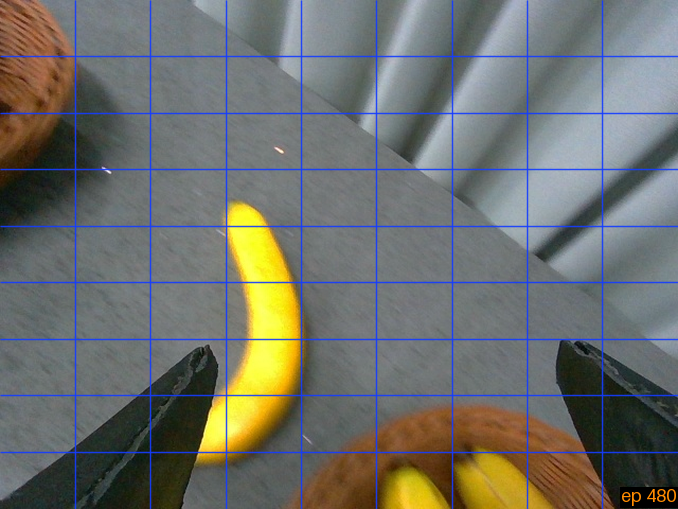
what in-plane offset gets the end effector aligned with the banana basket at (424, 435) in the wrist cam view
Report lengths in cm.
3.7 centimeters right and 12.4 centimeters down to line up with the banana basket at (424, 435).
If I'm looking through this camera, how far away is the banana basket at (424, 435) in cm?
I'd estimate 22.4 centimeters.
